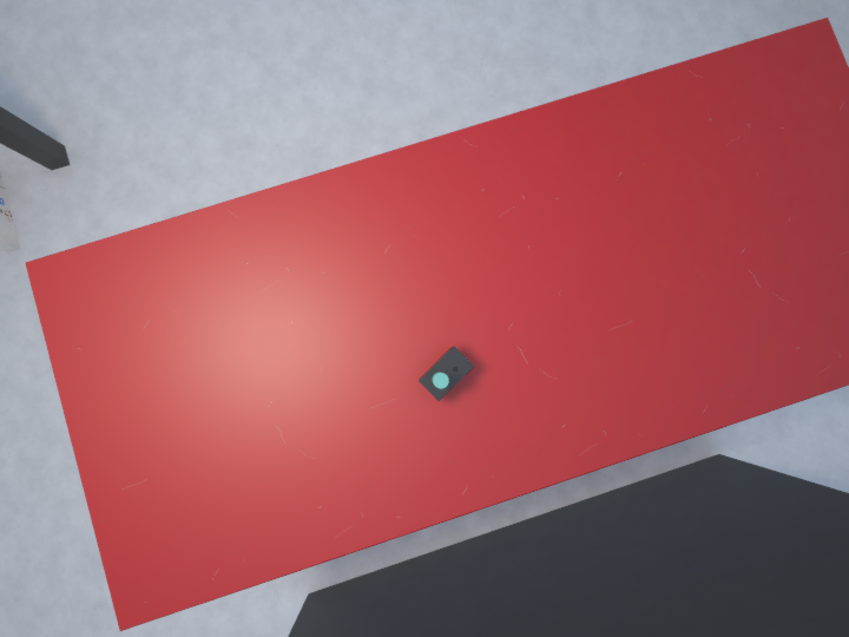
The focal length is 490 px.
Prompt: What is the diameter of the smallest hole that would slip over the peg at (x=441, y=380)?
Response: 1.9 cm

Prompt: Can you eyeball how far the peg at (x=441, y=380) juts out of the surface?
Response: 4.4 cm

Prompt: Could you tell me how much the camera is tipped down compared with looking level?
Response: 85 degrees

